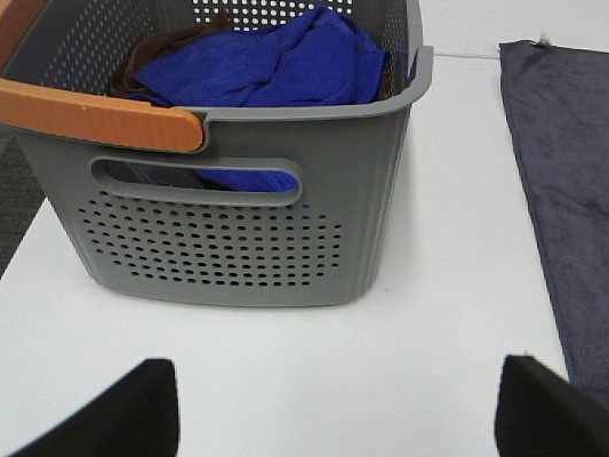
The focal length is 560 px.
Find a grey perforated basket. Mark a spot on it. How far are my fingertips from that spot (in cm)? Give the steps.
Where the fingertips would meet: pixel (337, 397), depth ≈ 12.1 cm
Grey perforated basket: pixel (302, 246), depth ≈ 37.6 cm
Ahead = object depth - fingertip depth = 37.6 - 12.1 = 25.5 cm
Right of the fingertips ≈ -2.3 cm
Down from the fingertips ≈ -3.4 cm
Distance = √(ahead² + right² + down²) = √(25.5² + (-2.3)² + (-3.4)²) = 25.8 cm
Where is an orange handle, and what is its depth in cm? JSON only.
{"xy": [109, 120], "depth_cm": 29.0}
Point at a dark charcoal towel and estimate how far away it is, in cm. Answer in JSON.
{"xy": [607, 126], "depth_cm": 61.0}
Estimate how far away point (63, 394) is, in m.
0.384
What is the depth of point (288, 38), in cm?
56.5
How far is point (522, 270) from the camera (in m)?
0.473
